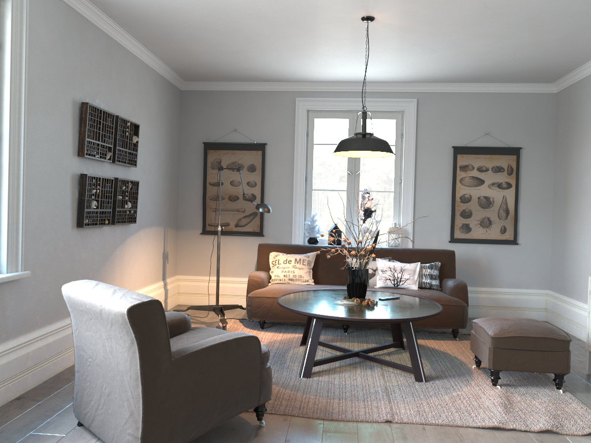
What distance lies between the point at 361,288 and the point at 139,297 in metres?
2.11

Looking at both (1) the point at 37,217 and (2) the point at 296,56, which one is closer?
(1) the point at 37,217

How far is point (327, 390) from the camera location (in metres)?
3.41

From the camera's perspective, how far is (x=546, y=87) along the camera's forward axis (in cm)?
590

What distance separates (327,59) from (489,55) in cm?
156

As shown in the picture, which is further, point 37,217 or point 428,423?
point 37,217

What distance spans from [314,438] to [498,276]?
13.3 feet

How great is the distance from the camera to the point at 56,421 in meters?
2.85

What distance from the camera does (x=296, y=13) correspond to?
398cm

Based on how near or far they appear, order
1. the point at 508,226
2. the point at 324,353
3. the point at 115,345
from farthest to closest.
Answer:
the point at 508,226
the point at 324,353
the point at 115,345

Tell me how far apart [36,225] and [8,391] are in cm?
105

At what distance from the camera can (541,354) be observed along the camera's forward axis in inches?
137

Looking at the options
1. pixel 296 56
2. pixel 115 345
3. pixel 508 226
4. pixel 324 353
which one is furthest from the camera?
pixel 508 226

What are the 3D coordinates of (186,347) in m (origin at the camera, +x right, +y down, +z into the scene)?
(-0.53, 0.62, 2.52)

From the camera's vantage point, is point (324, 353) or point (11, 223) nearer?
point (11, 223)

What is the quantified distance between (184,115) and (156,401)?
4603 mm

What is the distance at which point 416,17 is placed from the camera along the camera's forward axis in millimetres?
3981

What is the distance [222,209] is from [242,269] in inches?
30.4

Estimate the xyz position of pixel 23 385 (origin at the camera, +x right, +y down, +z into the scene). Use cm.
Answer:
(-172, 104, 325)

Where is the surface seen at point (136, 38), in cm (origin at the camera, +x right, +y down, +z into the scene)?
(-145, -168, 468)

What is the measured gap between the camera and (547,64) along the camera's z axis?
16.9 ft

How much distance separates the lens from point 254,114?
6.25 m

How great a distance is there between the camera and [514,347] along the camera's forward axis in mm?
3491
